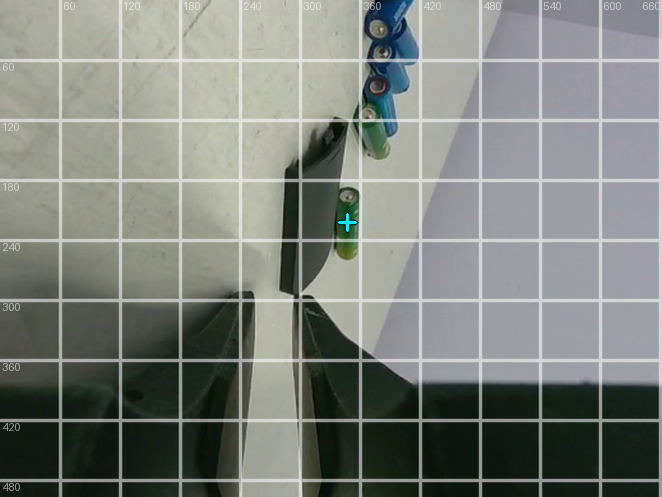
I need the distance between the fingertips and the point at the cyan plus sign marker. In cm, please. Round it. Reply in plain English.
The Euclidean distance from the gripper fingertips to the point at the cyan plus sign marker is 8 centimeters.

